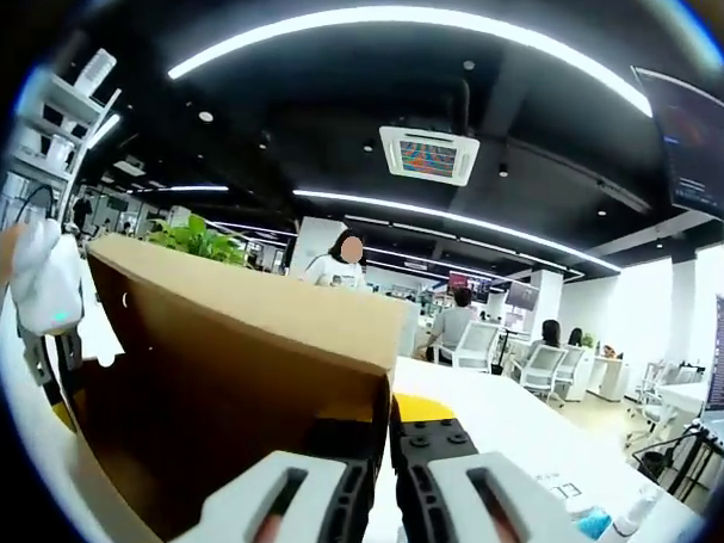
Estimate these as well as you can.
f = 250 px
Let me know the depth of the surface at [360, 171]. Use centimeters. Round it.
329
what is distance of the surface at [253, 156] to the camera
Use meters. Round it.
3.27
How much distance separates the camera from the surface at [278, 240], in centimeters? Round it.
506
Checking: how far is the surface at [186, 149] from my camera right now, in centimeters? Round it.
306
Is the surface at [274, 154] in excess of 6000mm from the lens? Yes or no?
no
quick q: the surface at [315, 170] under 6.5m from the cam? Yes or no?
yes
